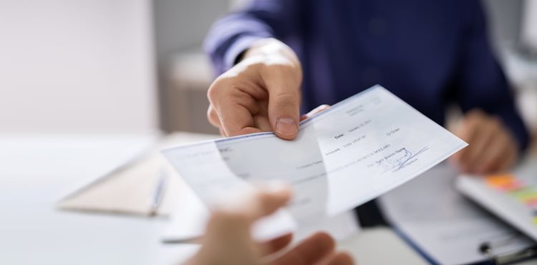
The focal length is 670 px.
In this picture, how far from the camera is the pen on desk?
~74.6 centimeters

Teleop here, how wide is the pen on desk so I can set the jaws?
~1.1 centimeters

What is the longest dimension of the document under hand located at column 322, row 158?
~20.8 centimeters

